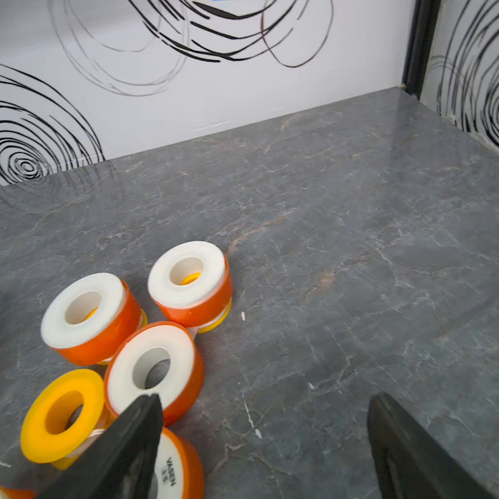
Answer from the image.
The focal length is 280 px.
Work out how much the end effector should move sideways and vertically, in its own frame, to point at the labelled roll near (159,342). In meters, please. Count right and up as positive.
-0.087, -0.078
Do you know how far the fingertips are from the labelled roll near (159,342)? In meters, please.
0.160
